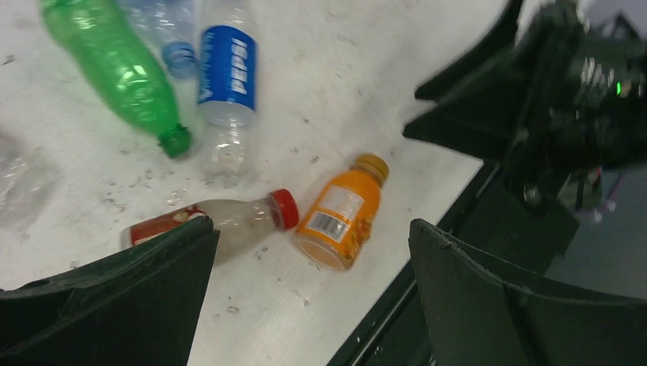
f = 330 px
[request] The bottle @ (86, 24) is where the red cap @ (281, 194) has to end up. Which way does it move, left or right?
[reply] left
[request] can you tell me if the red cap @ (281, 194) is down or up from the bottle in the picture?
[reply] down
